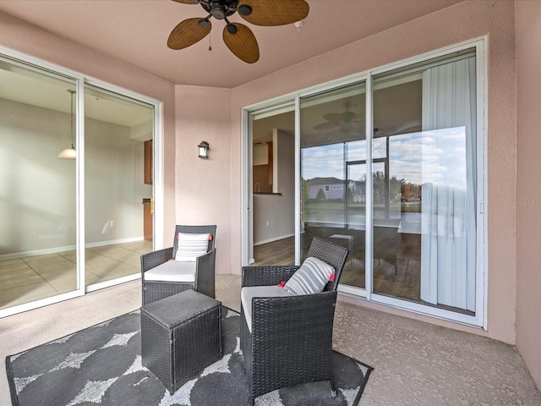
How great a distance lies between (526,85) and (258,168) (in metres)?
6.38

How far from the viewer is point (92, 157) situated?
10.2 ft

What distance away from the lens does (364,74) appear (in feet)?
8.69

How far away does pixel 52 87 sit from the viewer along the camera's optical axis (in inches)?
109

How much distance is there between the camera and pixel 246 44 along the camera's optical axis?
71.5 inches

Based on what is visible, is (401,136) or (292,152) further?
(292,152)

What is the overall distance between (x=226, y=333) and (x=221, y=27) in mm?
3006

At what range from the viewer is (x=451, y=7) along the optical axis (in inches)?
85.2

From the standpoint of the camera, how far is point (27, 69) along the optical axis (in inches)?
100

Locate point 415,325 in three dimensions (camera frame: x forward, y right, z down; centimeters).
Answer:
(225, 137, 116)

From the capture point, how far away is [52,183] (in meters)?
2.82

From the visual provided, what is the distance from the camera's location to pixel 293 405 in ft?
4.52

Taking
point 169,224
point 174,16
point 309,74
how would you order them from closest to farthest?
1. point 174,16
2. point 309,74
3. point 169,224

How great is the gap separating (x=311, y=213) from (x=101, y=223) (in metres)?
2.88

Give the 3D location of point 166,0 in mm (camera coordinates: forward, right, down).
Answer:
(2121, -925, -1808)

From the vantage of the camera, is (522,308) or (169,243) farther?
(169,243)

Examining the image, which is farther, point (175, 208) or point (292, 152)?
point (292, 152)

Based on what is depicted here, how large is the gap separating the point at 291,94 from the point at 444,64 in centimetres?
169

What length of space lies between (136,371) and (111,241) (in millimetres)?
2338

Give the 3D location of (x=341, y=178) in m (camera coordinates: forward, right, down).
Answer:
(2.92, 0.88, -0.30)

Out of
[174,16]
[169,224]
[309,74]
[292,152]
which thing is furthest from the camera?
[292,152]

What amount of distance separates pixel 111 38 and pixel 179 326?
10.2 feet

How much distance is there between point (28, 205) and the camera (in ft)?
9.01
